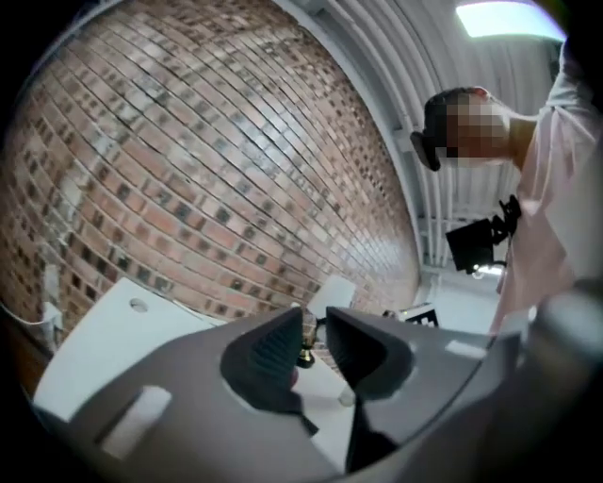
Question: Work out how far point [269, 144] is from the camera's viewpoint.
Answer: Around 479mm.

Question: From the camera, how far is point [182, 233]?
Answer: Roughly 359mm.

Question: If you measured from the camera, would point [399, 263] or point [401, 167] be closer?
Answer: Going with point [401, 167].

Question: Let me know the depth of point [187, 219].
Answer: Roughly 363mm.

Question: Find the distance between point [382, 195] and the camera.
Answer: About 1065mm from the camera.

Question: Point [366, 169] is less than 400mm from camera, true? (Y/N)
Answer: N

